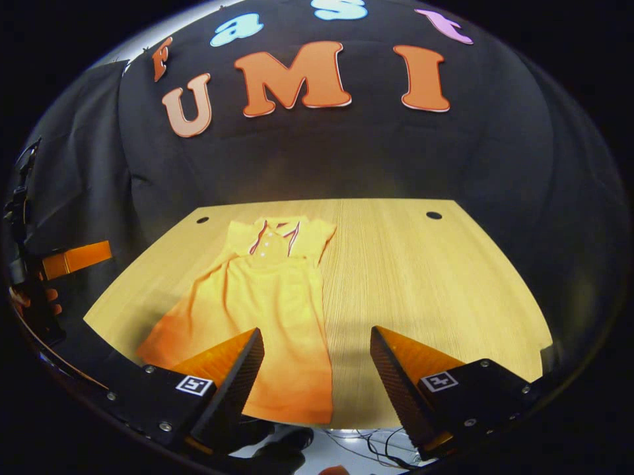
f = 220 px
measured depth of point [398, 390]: 7.3 centimetres.
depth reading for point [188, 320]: 30.1 centimetres.
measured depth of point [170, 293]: 38.0 centimetres.
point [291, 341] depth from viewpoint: 27.6 centimetres.
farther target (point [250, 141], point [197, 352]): Point [250, 141].
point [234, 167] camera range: 73.6 centimetres.
